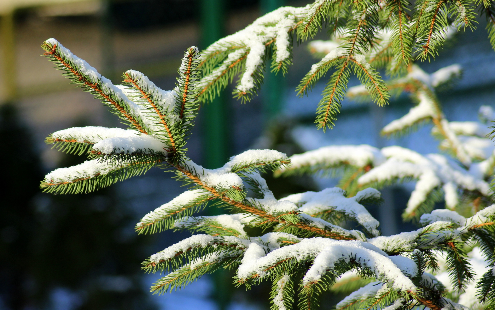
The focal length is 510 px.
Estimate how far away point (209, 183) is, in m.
0.53
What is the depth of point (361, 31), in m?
0.62
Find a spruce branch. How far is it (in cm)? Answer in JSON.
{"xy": [92, 83], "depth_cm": 47.9}
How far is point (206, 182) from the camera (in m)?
0.53
